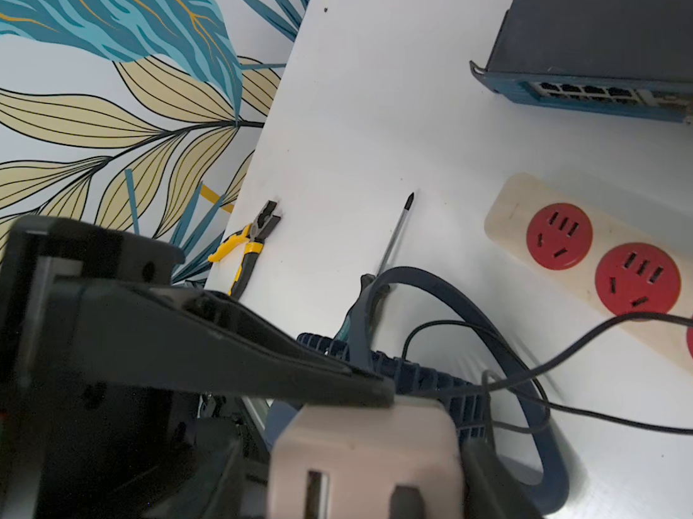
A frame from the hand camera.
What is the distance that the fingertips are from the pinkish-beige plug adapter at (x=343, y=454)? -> 0.4 inches.
